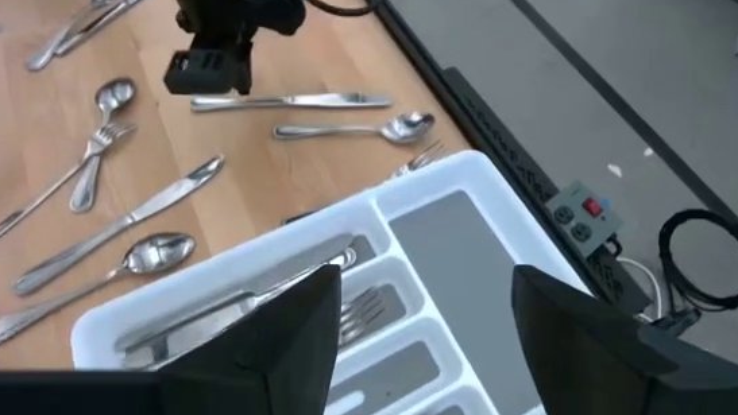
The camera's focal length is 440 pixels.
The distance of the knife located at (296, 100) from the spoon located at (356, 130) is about 3.2 in.
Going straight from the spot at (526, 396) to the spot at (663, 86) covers 73.5 in.
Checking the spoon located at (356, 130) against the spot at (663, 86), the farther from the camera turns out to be the spot at (663, 86).
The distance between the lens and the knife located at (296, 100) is 20.2 in.
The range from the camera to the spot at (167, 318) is 15.1 in.
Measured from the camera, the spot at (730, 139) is 63.6 in away.
